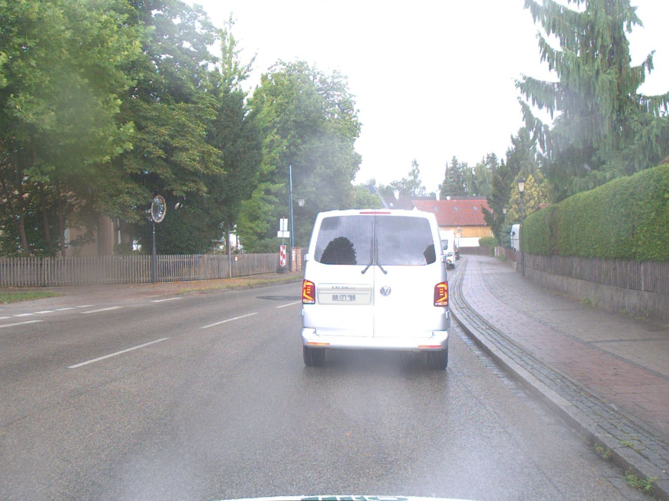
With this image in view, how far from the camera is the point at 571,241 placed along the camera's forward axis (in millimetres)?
18076

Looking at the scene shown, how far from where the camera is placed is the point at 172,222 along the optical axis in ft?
85.1

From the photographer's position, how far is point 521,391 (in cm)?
728

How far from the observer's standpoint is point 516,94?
2388 centimetres

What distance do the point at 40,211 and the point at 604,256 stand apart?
62.8 feet

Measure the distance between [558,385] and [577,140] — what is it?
14939mm

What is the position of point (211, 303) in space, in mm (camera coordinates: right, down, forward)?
(-3258, 1337, 17786)

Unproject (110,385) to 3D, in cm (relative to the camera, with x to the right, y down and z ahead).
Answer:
(-250, 144, 748)

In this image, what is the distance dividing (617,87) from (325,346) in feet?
52.2

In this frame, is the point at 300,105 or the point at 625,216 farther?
the point at 300,105

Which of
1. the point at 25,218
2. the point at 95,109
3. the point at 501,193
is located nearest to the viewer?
the point at 95,109

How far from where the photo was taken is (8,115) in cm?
1626

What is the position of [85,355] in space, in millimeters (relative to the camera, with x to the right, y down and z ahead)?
(-3487, 1407, 9382)

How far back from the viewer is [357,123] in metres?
56.5

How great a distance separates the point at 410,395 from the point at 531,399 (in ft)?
4.42

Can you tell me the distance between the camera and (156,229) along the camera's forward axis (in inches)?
1031

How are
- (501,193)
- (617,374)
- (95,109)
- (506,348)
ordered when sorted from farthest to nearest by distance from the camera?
(501,193) → (95,109) → (506,348) → (617,374)

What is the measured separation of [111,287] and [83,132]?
309 inches

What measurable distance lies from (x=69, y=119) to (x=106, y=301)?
4.85 meters

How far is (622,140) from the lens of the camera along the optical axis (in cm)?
2038

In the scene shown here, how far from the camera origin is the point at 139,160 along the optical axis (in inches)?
886

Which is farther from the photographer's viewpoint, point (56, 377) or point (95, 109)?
point (95, 109)

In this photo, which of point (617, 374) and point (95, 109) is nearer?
point (617, 374)
